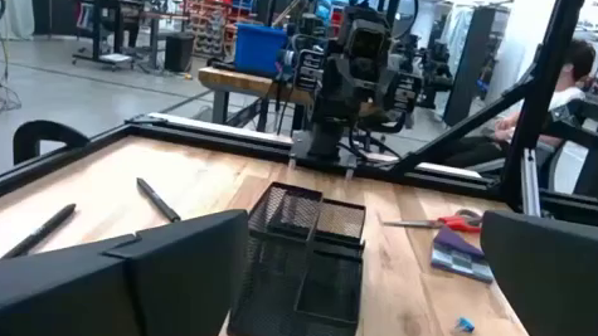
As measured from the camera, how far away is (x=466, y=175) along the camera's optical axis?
81.4 cm

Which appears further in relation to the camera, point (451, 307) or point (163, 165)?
point (163, 165)

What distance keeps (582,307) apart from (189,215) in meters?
0.49

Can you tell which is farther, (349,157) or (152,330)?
(349,157)

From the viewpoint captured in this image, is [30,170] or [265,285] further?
[30,170]

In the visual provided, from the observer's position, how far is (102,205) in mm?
513

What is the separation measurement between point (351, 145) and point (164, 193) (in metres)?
0.36

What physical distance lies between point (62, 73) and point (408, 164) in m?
4.94

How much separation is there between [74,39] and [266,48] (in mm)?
4505

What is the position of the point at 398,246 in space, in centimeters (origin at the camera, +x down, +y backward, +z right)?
(10.2, -52.5, 13.1)

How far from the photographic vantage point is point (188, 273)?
0.251 feet

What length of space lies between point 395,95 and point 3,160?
273.3 centimetres

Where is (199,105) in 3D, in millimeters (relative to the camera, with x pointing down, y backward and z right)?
(-628, -4155, -975)

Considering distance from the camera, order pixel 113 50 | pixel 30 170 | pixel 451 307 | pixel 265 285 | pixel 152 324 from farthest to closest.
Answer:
pixel 113 50 → pixel 30 170 → pixel 451 307 → pixel 265 285 → pixel 152 324

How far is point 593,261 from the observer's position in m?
0.07

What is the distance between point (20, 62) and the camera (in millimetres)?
4539

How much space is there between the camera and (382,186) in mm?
729

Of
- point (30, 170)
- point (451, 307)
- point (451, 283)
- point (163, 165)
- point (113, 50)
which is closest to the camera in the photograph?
point (451, 307)

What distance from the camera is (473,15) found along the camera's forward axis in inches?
154.82

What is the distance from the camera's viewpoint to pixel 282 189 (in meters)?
0.40

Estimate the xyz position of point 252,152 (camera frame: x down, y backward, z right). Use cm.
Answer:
(-2.8, -77.0, -8.4)

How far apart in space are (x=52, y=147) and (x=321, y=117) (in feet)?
1.40

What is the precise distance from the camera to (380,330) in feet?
1.21
